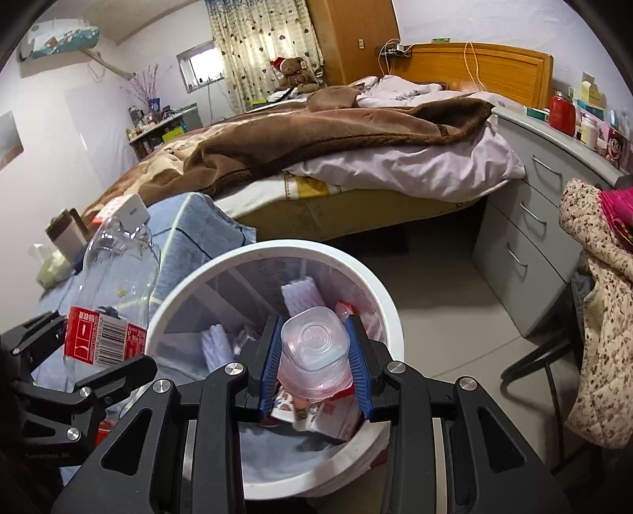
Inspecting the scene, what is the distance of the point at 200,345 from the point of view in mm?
252

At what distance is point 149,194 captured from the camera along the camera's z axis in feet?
1.955

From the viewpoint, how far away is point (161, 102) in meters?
1.891

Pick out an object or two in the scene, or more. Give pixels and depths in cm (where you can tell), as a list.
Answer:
- clear plastic cup [314, 347]
- open bin [190, 292]: 24.2 cm
- bed [355, 150]: 53.9 cm

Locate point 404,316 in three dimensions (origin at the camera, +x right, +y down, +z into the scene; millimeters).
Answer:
(289, 166, 703)

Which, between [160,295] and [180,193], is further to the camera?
[180,193]

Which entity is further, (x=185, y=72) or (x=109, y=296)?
(x=185, y=72)

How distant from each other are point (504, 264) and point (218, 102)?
2.783m

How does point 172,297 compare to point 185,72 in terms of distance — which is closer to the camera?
point 172,297

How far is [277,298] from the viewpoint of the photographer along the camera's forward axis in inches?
11.93

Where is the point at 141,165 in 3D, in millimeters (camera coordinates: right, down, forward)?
(-1003, -577, 1109)

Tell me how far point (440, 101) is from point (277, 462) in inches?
32.94

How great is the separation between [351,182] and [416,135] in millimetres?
220

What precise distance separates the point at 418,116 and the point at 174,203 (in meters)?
0.668

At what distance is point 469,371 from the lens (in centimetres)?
52.7

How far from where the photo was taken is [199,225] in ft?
1.389

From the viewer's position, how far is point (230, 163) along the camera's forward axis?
2.110 feet

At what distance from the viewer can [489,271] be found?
2.190ft
